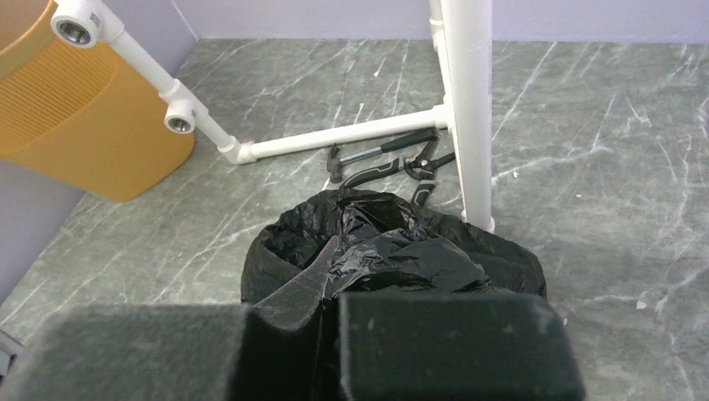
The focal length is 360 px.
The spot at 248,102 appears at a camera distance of 27.7 in.
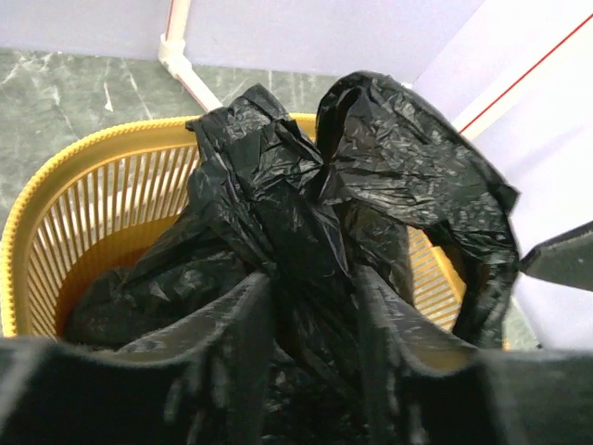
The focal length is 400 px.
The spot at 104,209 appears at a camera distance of 9.7 in.
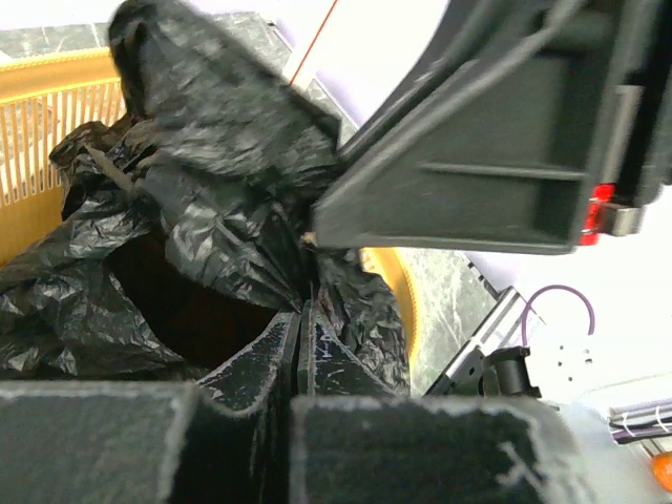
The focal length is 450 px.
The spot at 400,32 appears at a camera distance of 30.0 in.
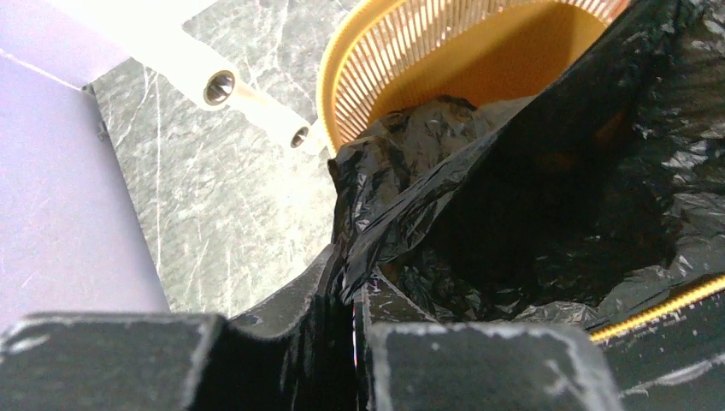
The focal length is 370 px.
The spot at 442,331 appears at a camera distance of 1.3 in.
